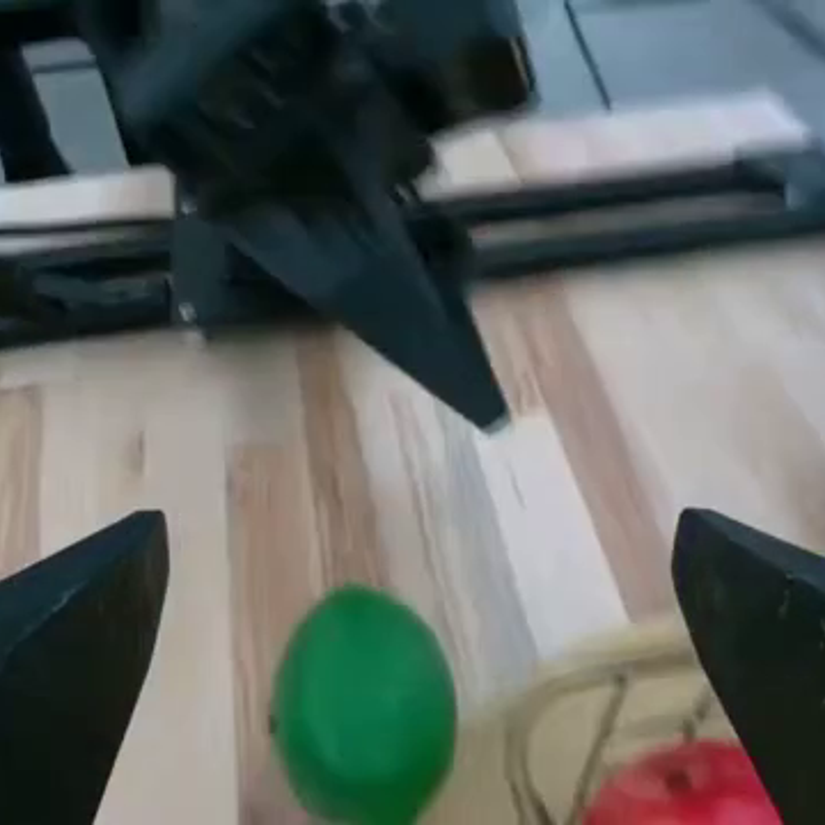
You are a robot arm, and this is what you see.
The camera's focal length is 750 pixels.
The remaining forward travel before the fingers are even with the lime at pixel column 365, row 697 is 4 inches.
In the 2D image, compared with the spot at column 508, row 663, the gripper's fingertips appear higher.
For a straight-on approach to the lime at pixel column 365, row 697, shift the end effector 0 inches to the left and 5 inches down.
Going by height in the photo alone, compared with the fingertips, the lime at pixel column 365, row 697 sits lower.
